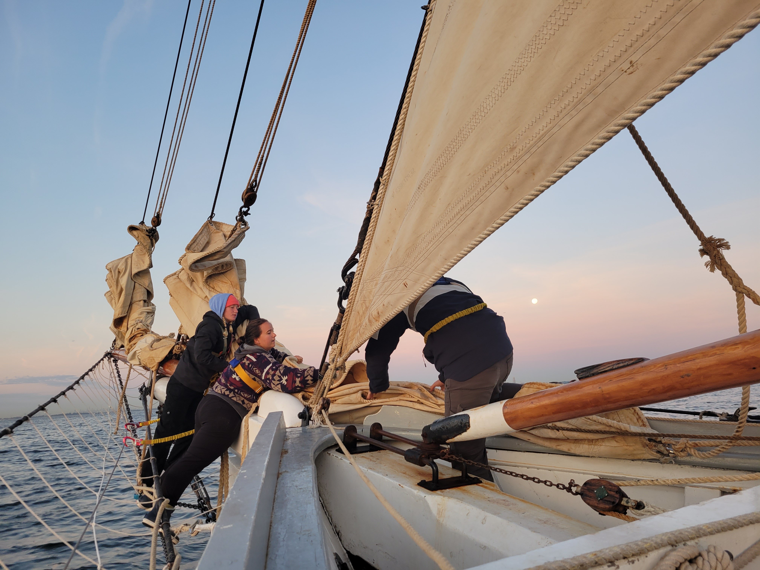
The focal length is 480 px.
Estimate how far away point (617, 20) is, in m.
1.13
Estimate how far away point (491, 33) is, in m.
1.40
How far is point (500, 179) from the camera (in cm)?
140.3
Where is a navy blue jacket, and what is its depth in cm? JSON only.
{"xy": [447, 341], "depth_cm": 233.8}
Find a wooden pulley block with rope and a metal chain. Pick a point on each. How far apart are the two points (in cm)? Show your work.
Wooden pulley block with rope: pixel (606, 497), depth ≈ 132.0 cm
Metal chain: pixel (518, 476), depth ≈ 154.1 cm
Gap in the image plane ≈ 18.0 cm
Depth gap = 154.1 - 132.0 = 22.1 cm
Straight-line distance = sqrt(gap in the image plane^2 + depth gap^2) = sqrt(18.0^2 + 22.1^2) = 28.5 cm
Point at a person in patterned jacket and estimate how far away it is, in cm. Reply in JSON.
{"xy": [232, 407], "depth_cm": 330.5}
